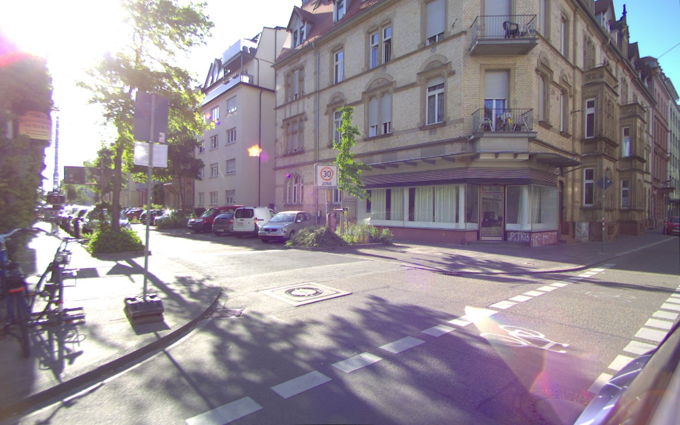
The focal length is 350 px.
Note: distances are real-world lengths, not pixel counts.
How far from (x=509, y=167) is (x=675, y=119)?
4646cm

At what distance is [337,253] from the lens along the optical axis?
11.9m

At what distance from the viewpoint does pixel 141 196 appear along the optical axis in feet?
201

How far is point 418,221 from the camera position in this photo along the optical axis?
684 inches

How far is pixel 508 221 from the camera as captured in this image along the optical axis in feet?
51.6

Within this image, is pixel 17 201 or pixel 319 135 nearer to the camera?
pixel 17 201

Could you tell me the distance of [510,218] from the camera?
62.6 ft

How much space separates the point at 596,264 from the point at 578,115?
1172 cm

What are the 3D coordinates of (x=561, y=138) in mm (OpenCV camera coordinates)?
(11295, -3375, 17577)

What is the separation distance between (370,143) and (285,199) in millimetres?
9257

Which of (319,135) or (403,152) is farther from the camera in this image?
(319,135)

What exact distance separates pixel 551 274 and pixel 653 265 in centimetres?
418

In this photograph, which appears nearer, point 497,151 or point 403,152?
point 497,151

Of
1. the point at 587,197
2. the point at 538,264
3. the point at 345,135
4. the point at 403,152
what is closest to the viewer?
the point at 538,264

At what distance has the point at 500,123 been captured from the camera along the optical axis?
49.3 feet

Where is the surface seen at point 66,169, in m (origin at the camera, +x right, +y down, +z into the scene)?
(-9.10, -1.29, 11.89)

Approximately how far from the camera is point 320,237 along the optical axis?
1325cm

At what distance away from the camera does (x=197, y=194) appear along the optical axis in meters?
40.9

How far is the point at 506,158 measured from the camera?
14956mm

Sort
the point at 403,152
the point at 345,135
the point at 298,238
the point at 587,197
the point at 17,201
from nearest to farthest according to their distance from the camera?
the point at 17,201, the point at 298,238, the point at 345,135, the point at 403,152, the point at 587,197

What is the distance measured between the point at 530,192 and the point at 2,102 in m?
18.9

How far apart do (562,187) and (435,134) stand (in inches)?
310

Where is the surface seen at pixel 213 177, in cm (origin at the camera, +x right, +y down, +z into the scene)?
(-1293, -310, 3718)
